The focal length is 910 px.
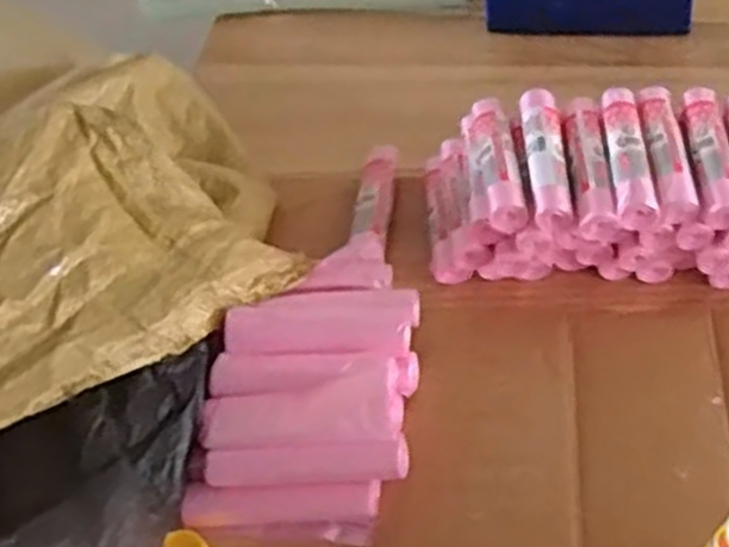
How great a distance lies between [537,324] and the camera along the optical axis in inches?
26.54

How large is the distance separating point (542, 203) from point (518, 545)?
227 millimetres

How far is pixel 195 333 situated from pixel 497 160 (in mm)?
237

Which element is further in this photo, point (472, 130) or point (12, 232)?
point (472, 130)

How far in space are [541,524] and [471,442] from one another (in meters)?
0.075

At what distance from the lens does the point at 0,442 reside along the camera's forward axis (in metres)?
0.584

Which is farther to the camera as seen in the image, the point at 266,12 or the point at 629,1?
the point at 266,12

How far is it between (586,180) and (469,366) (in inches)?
6.27

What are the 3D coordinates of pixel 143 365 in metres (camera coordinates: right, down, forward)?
(-0.136, 0.058, 0.628)

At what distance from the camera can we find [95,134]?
686 mm

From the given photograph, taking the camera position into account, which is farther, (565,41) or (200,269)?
(565,41)

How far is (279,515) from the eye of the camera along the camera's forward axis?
0.620 meters

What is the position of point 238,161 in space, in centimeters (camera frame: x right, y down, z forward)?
(-10.1, -9.6, 80.0)

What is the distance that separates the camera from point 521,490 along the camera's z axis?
0.597 meters

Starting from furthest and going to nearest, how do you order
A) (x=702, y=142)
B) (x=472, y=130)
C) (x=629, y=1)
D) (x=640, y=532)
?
1. (x=629, y=1)
2. (x=472, y=130)
3. (x=702, y=142)
4. (x=640, y=532)

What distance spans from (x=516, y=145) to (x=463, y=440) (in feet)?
0.717

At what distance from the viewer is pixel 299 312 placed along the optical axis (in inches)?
25.82

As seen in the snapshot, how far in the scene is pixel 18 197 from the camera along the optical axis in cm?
64.8

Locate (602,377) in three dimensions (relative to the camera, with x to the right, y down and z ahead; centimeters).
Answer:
(16.9, 7.5, 63.0)

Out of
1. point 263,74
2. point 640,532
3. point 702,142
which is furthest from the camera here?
point 263,74

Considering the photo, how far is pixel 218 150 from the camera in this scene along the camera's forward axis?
0.798 metres

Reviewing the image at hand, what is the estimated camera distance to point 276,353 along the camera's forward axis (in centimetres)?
64.2

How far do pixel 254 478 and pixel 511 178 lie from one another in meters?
0.264
